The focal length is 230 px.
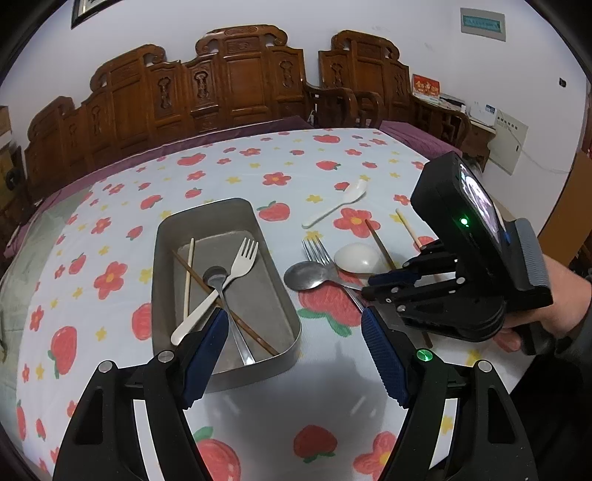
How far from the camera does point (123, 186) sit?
1.495ft

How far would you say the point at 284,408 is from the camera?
0.530 ft

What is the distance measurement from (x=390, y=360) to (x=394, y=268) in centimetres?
20.9

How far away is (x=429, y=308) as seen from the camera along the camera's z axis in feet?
0.460

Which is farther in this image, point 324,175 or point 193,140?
point 193,140

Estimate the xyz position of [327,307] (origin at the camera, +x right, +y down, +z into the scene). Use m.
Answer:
(0.033, 0.059, 0.233)

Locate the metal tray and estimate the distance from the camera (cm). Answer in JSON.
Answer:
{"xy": [265, 298], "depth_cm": 23.9}

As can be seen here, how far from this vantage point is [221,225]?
0.299 metres

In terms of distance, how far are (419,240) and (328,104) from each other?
862 mm

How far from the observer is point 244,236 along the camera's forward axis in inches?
12.12

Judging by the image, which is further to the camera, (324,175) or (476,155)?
(476,155)

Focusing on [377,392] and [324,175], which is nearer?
[377,392]

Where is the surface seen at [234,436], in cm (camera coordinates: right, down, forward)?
(-5.2, 15.6, 14.1)

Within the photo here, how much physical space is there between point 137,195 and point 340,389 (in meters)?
0.529

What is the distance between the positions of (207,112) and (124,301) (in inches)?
46.45

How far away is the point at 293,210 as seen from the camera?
0.350 metres

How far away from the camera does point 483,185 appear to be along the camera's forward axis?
4.284ft

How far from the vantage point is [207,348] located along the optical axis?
0.087m
